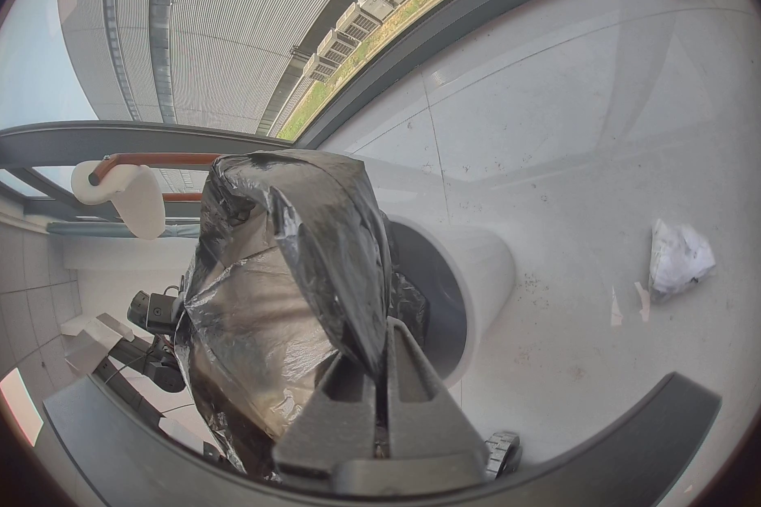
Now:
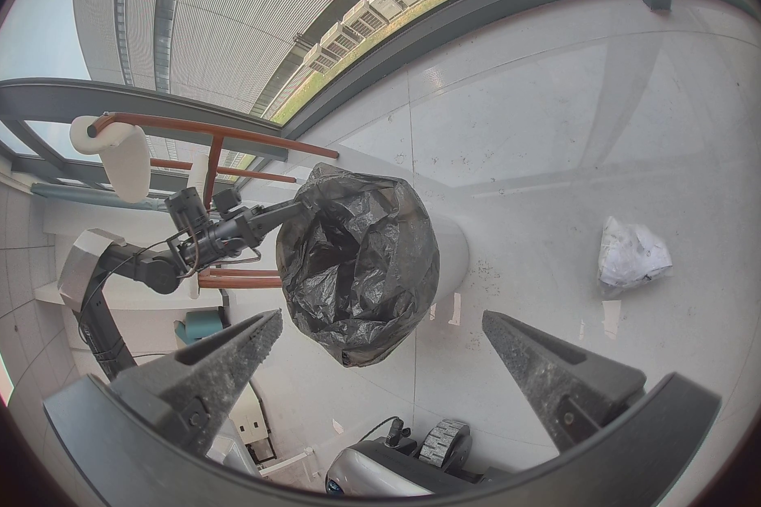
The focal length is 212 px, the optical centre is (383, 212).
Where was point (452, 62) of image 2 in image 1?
[470, 58]
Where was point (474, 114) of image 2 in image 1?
[504, 114]
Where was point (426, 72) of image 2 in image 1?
[443, 72]
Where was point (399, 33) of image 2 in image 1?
[405, 34]
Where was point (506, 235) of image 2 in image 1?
[552, 244]
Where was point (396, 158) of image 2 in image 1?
[422, 169]
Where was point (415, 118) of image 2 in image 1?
[437, 123]
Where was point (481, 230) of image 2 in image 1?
[525, 241]
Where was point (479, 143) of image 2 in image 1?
[513, 146]
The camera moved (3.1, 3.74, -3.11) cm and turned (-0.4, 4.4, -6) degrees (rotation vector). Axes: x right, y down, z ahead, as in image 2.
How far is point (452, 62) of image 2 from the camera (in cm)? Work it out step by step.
Match in image 1: (470, 58)
Lens distortion: too large to triangulate
Depth ≈ 42.5 cm
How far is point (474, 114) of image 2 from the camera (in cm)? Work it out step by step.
Match in image 1: (504, 114)
Lens distortion: too large to triangulate
Depth ≈ 38.9 cm
